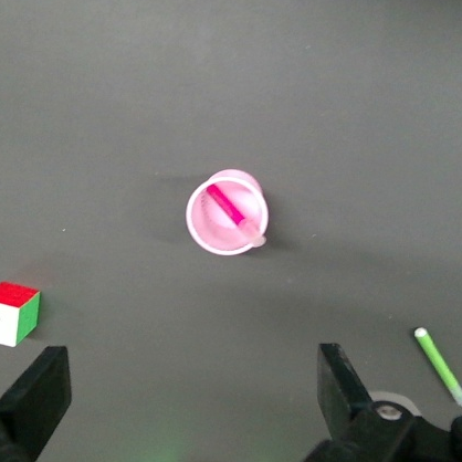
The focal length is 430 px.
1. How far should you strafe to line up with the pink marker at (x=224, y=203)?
13 millimeters right
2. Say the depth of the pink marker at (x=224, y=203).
542 millimeters
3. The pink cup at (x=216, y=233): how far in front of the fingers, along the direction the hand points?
366 millimeters
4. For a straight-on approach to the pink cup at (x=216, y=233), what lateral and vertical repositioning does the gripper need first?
2 millimeters right, 3 millimeters up
